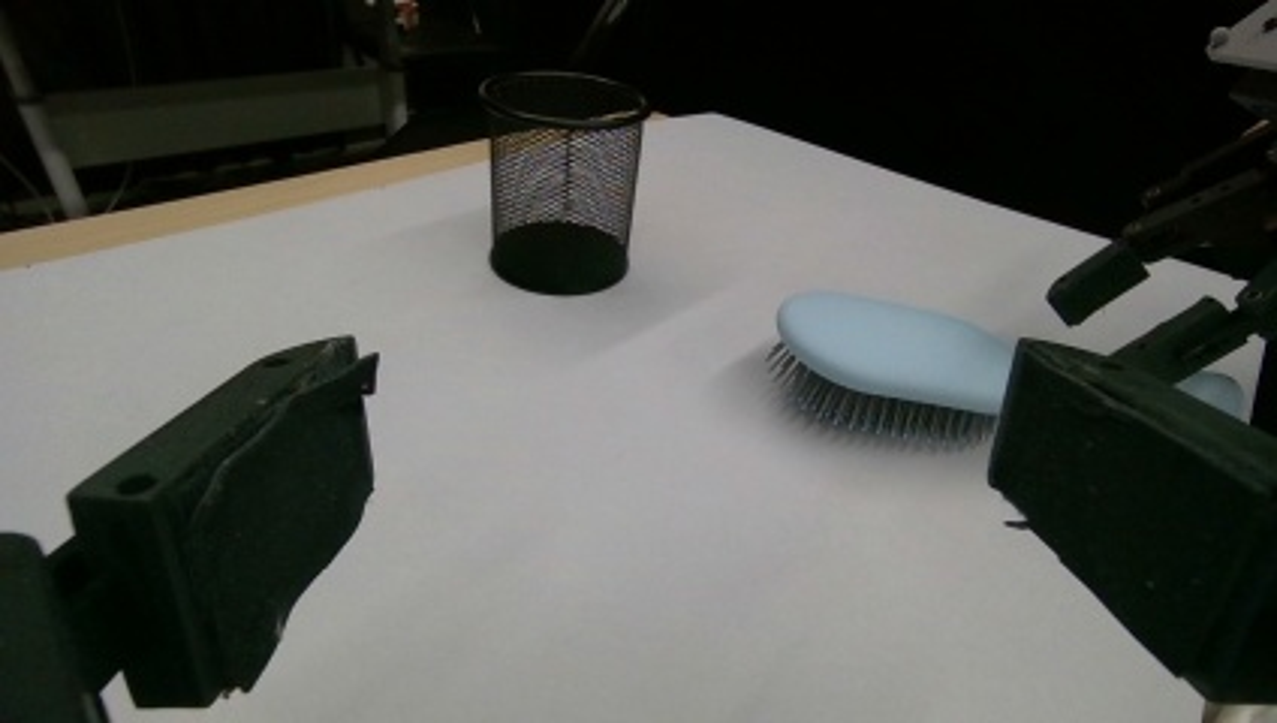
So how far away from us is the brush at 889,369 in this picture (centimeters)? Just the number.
28.5
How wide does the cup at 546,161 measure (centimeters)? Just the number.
7.6
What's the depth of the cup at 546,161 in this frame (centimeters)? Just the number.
32.0
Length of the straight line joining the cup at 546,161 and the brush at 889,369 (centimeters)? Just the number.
18.8
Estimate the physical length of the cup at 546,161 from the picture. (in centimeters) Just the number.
12.6
